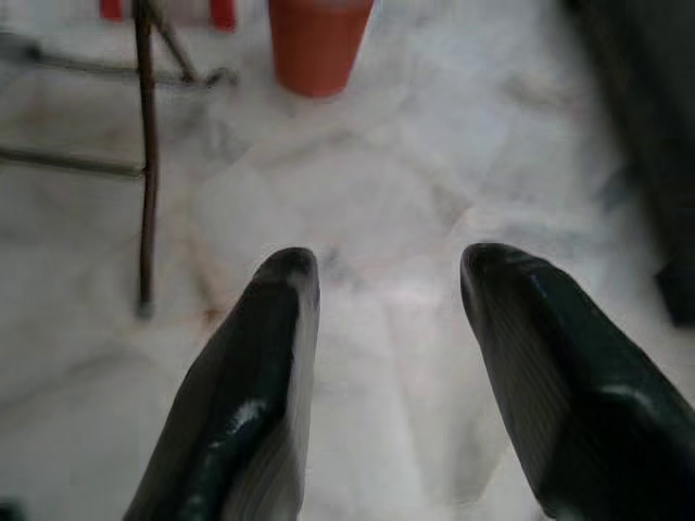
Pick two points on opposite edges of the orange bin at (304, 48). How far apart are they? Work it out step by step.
True size: about 19.1 cm
Edge pixels: (273, 48), (358, 48)
Size in the image = 358 - 273 = 85 px
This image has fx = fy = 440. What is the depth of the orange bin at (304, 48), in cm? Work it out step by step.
Depth = focal length * true size / size in the image = 440 * 19.1 / 85 = 98.9 cm
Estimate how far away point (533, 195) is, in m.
1.026
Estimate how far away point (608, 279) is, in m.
0.924
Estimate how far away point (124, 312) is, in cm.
79.7
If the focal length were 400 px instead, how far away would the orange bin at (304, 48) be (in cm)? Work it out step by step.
Depth = focal length * true size / size in the image = 400 * 19.1 / 85 = 89.9 cm
